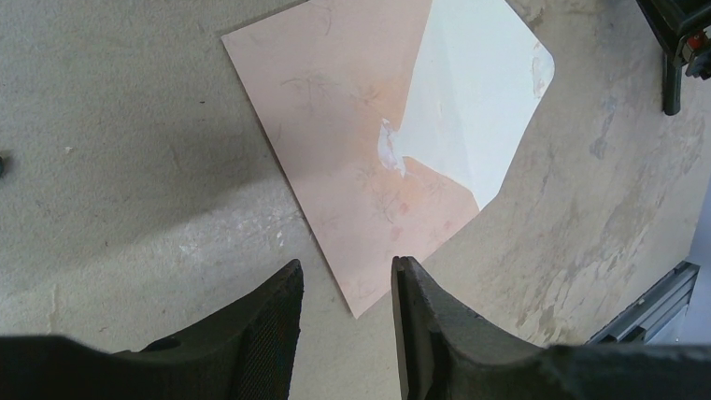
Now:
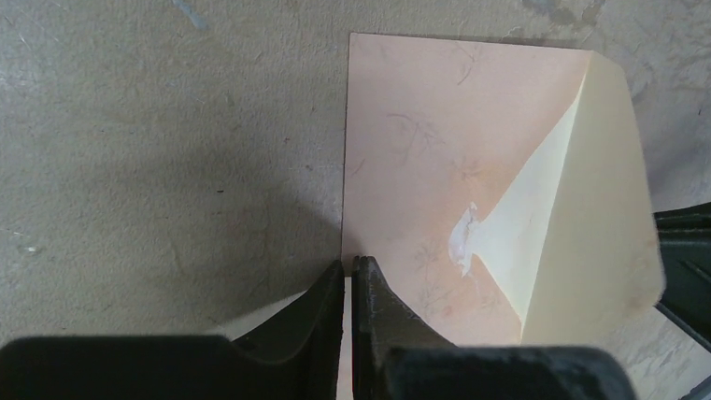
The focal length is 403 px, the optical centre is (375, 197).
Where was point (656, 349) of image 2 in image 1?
[600, 253]
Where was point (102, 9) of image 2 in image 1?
out of view
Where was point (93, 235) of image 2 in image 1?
[110, 137]
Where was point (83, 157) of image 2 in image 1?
[96, 75]
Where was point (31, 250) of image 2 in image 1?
[65, 150]
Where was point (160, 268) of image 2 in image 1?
[163, 166]
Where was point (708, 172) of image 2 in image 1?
[615, 87]
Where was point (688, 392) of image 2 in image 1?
[639, 298]
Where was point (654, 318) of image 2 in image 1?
[592, 223]
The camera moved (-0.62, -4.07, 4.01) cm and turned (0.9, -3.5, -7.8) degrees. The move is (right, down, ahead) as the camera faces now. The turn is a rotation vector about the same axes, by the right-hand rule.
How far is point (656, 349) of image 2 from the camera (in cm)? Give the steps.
Same point in image 1: (600, 253)
Lens distortion: small
Without the rotation = (600, 253) rotated by (-0.9, 3.5, 7.8) degrees = (623, 295)
Disparity in y = 295 − 349 = -54 px
Pixels from centre = 295 − 197 = 98 px
Depth = (focal length × move down − pixels from centre × move ahead) ÷ disparity = (403 × (-4.07) − 98 × 4.01) ÷ (-54) = (-1640.21 − 392.98) ÷ (-54) = -2033.19 ÷ (-54) = 37.7 cm
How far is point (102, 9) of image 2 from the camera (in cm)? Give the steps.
Same point in image 1: out of view, so can't triangulate
Estimated depth ≈ 9.1 cm
